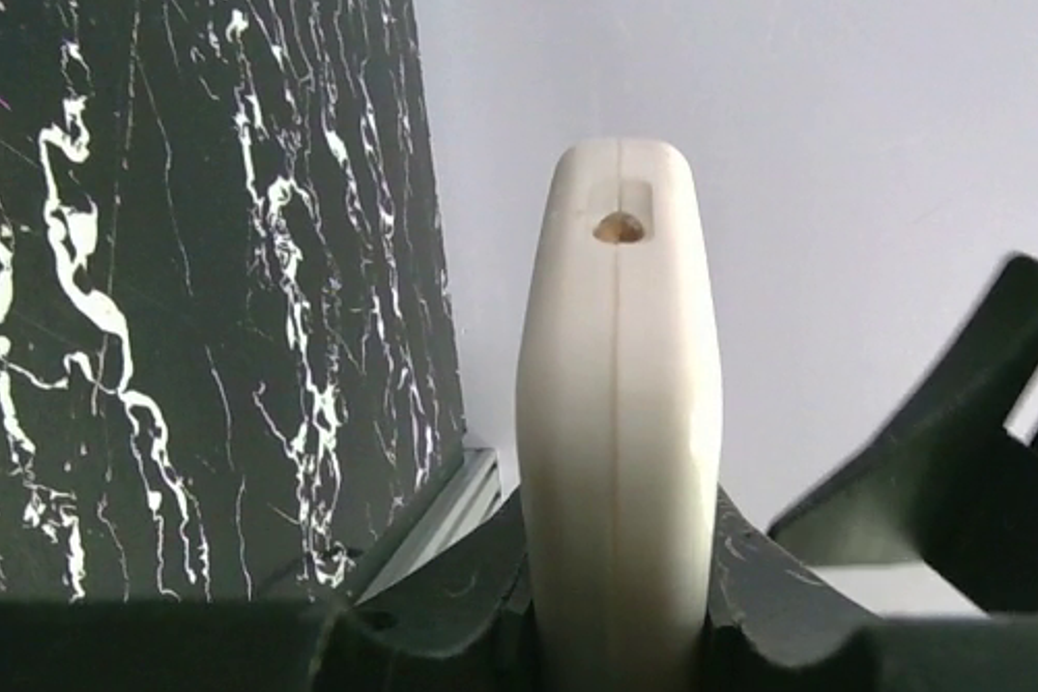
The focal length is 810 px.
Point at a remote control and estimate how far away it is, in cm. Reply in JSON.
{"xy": [616, 465], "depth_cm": 6.5}
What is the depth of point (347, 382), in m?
0.462
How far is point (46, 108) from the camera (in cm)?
25.2
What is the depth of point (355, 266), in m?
0.480
